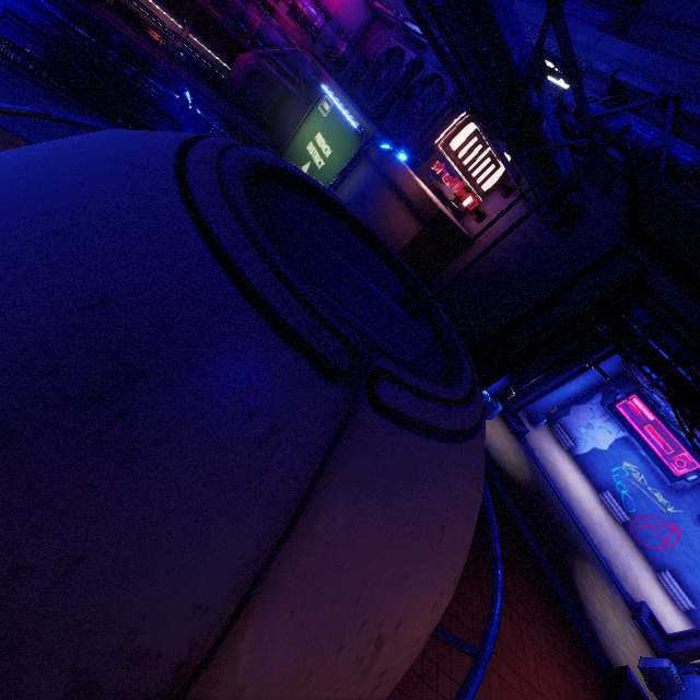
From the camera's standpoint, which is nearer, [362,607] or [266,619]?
[266,619]

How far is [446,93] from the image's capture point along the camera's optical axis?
1900 centimetres

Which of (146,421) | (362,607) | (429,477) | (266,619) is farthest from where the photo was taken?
(429,477)

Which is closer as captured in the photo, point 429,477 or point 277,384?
point 277,384

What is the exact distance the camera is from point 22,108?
371 cm

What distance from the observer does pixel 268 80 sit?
86.4 ft

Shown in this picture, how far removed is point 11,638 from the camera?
1.66 meters

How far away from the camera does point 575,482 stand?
2505cm

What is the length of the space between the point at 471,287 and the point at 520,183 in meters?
4.63

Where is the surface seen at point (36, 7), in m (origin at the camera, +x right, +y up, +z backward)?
(-16.49, 18.05, -18.42)

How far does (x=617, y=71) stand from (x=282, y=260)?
1668 cm

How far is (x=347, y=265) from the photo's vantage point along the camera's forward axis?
3943 mm

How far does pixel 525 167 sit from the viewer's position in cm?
1122

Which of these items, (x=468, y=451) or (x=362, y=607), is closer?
(x=362, y=607)

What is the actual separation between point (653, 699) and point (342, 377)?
66.9ft

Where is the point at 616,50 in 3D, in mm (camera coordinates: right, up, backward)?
(11194, 12573, -14711)

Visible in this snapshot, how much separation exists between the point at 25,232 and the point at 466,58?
31.9 ft

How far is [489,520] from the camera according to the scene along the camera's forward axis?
518 centimetres

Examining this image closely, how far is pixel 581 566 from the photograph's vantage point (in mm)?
16328

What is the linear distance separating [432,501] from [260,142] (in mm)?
28445

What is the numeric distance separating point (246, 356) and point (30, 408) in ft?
3.50

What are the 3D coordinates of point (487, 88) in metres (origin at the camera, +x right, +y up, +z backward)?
(3.46, 6.60, -8.81)

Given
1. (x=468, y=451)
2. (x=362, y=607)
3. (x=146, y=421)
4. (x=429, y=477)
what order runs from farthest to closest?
(x=468, y=451) → (x=429, y=477) → (x=362, y=607) → (x=146, y=421)
